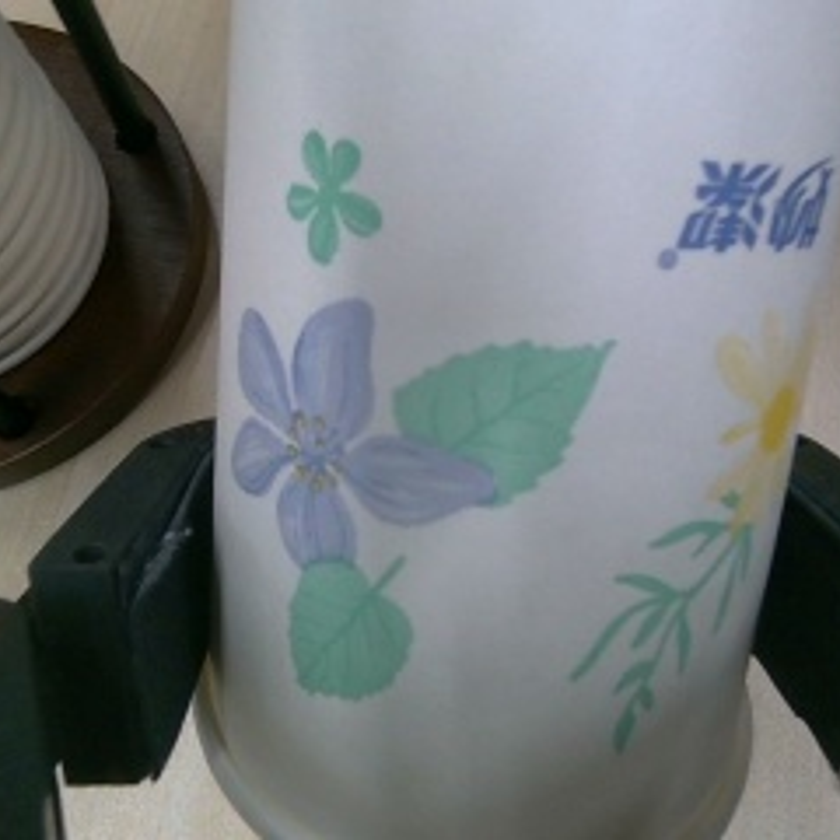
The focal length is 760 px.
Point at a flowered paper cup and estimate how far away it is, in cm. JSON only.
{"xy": [537, 180], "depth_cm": 4.5}
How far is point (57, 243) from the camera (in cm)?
13.8
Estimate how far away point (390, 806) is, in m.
0.060
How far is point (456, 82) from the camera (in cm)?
4.4
